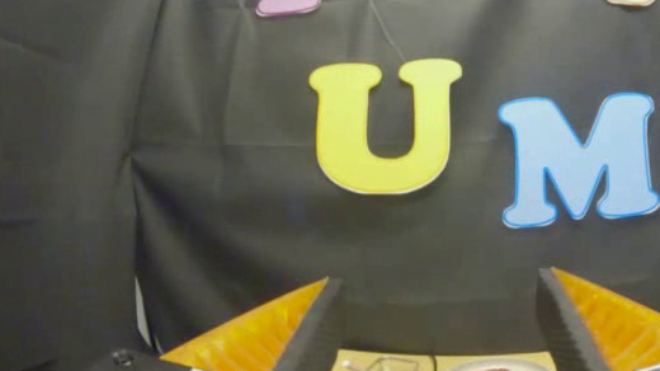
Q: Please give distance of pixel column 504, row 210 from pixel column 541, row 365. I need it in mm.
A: 406 mm.
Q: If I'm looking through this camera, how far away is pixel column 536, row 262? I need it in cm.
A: 80.1 cm.
